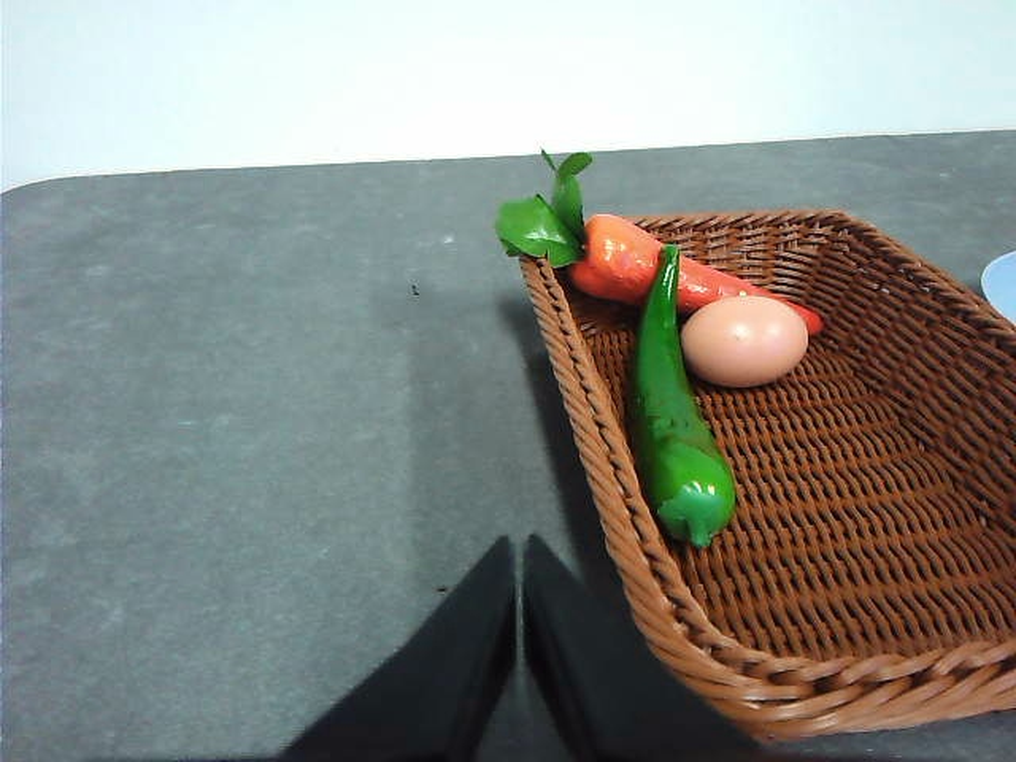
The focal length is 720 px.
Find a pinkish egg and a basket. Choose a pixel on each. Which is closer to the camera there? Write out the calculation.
Pinkish egg: pixel (743, 338), depth ~ 33.6 cm
Basket: pixel (891, 523), depth ~ 28.2 cm
Depths: 28.2 < 33.6
Closer to the camera: basket
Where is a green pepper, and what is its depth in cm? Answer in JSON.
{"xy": [677, 429], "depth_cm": 27.8}
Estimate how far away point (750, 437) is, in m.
0.33
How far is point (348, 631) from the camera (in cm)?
25.5
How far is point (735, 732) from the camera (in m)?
0.07
